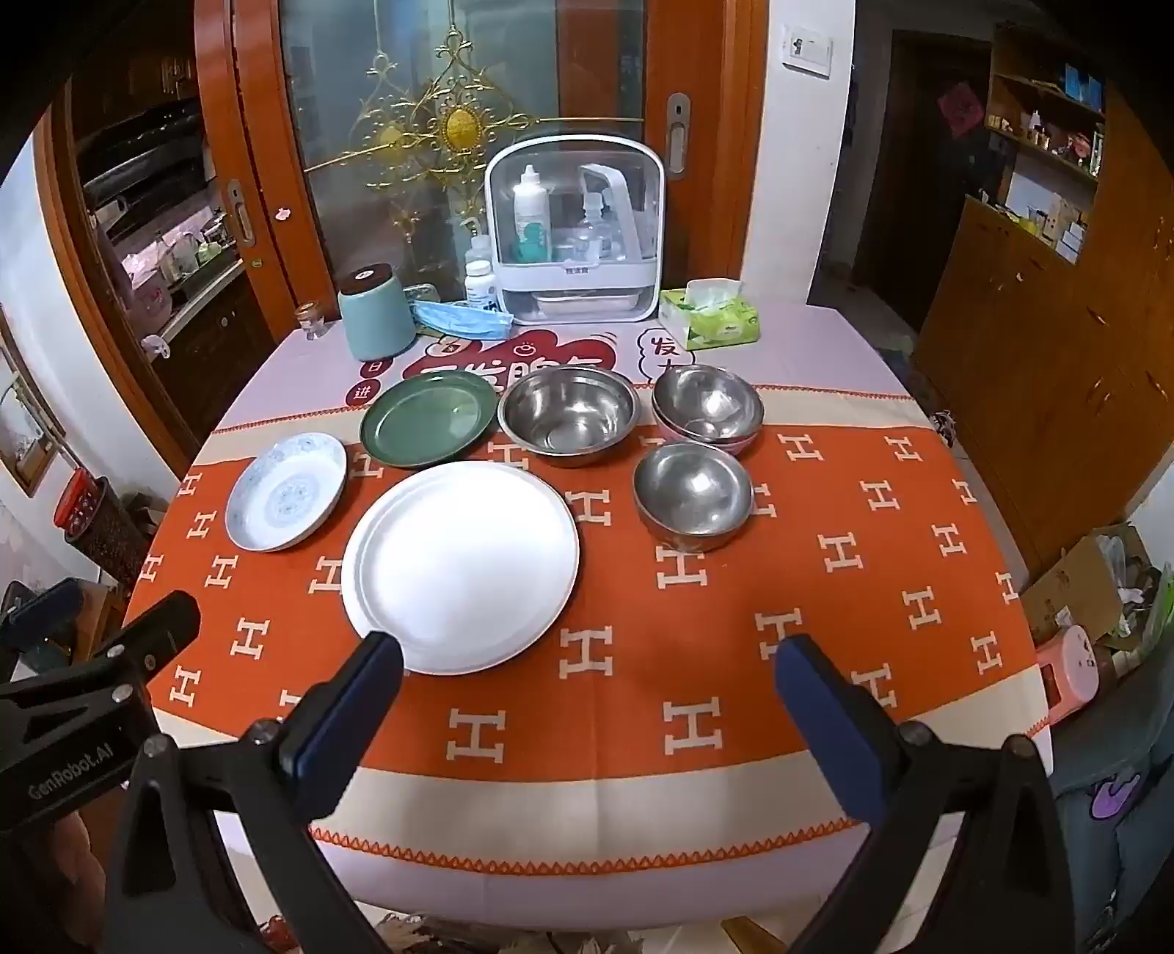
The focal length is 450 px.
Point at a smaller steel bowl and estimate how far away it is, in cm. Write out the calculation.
Position in the image: (695, 494)
Endpoints: (640, 461), (741, 526)
Apparent size = sqrt((741 - 640)^2 + (526 - 461)^2) = 120 px
Actual size: about 10.9 cm
Distance = focal length * actual size / apparent size = 450 * 10.9 / 120 = 40.9 cm
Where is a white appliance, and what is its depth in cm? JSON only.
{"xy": [577, 282], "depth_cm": 59.1}
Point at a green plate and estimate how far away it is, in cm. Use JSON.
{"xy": [417, 425], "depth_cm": 51.6}
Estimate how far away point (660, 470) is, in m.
0.412
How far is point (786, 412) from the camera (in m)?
0.537
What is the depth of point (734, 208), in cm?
61.7
